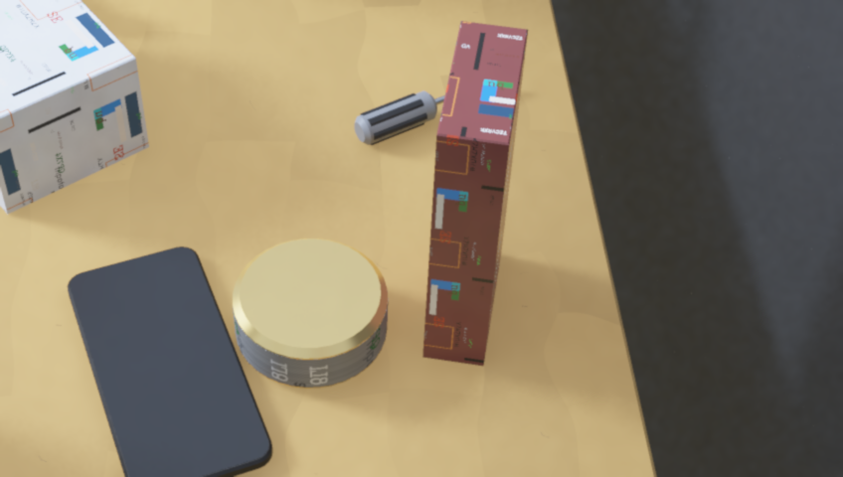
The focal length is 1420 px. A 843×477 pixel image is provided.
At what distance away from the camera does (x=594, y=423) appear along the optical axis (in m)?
0.77

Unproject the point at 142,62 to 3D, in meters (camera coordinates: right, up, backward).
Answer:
(-0.186, 0.118, -0.946)

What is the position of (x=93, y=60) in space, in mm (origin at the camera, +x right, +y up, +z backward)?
(-192, 105, -834)

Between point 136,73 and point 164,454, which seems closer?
point 164,454

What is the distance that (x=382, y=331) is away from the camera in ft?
2.55

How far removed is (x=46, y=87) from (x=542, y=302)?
311mm

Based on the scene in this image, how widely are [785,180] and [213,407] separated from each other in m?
0.36

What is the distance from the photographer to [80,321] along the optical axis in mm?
790

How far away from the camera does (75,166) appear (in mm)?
862

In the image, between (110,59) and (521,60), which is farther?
(110,59)

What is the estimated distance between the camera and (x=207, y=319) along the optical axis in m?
0.79

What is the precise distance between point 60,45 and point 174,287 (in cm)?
16.4

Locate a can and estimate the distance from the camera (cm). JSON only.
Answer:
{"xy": [310, 313], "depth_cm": 76.6}

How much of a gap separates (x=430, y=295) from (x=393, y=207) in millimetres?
129

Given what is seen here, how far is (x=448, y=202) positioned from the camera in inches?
27.36

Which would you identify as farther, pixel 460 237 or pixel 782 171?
pixel 782 171

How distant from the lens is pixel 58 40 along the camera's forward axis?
0.84 metres

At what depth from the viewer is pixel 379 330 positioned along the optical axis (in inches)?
30.36

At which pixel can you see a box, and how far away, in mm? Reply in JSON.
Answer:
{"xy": [471, 189], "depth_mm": 686}
